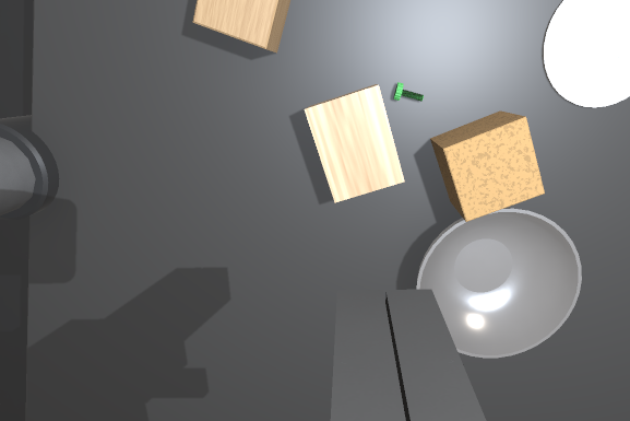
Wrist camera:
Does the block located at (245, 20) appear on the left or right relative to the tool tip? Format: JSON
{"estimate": "left"}
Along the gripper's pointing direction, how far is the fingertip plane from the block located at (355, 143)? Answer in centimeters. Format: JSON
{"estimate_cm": 26.3}
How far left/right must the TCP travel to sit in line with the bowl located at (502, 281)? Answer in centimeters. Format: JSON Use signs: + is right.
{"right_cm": 14.6}
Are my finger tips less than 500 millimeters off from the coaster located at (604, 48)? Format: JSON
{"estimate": true}
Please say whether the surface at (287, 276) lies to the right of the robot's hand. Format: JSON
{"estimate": false}
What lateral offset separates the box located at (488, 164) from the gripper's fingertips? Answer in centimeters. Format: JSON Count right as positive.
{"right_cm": 10.0}
